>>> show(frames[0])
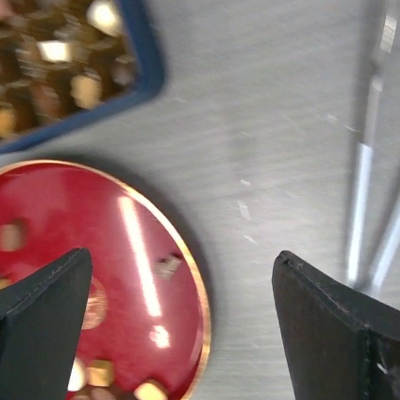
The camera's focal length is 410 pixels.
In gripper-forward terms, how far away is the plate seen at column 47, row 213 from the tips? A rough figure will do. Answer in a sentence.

The axial distance from the jaws to the plate seen at column 47, row 213 is 18 cm.

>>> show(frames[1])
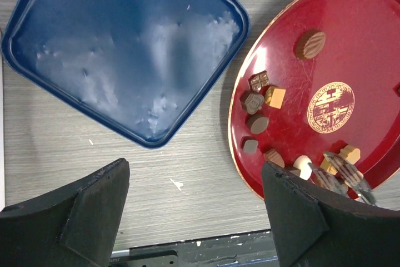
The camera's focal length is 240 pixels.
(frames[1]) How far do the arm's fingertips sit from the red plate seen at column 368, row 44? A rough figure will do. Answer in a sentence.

The straight-line distance between the gripper tips and the red plate seen at column 368, row 44 is 29 cm.

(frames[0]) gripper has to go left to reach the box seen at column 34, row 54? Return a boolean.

True

